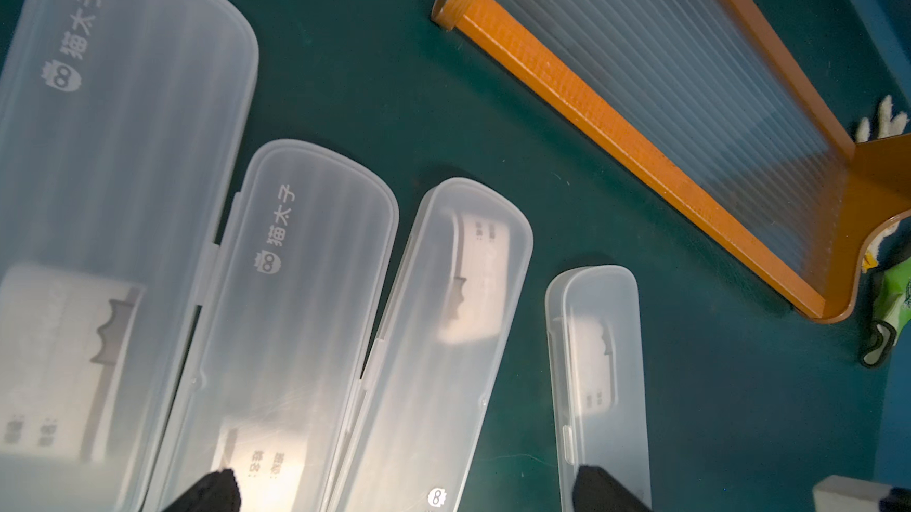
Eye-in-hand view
After a vertical flip (top swapped with bottom), which half of the image would the part of the labelled case @ (51, 344) be in, right or left?
=> left
Relative to the logo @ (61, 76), which way, right or left in the camera view, is the gripper's sideways misalignment?
=> right
Moving sideways, through which edge could the logo leave the frame after the shorter trip: right or left?
=> left
